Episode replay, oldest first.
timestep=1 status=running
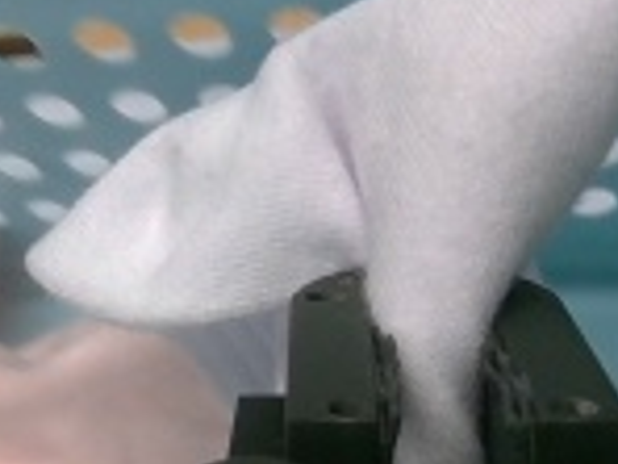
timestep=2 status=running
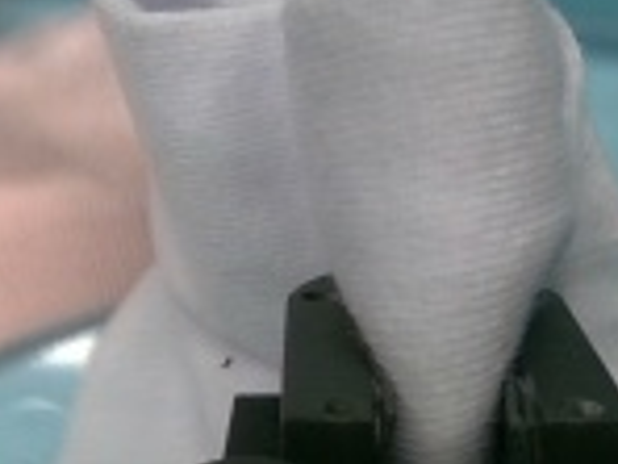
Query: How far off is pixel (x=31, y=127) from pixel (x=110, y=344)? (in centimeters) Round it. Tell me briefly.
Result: Roughly 4 cm.
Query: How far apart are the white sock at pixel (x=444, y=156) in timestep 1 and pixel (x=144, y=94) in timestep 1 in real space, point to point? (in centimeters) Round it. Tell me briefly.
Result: I'd say 7 cm.
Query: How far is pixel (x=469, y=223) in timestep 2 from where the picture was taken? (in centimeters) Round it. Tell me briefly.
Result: 8 cm.
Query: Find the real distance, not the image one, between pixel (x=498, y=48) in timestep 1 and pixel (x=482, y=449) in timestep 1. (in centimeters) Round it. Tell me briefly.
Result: Best guess: 4 cm.
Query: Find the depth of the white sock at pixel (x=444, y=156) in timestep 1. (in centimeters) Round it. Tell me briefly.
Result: Somewhere near 9 cm.
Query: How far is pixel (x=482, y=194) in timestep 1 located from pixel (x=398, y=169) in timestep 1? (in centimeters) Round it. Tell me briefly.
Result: I'd say 1 cm.
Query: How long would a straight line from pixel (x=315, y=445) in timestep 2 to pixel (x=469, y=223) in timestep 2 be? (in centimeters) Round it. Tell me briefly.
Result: I'd say 2 cm.
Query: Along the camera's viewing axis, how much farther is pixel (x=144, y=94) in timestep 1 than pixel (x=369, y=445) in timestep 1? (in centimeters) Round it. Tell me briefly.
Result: Something like 7 cm.
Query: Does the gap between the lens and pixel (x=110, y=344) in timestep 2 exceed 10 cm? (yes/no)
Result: Yes.
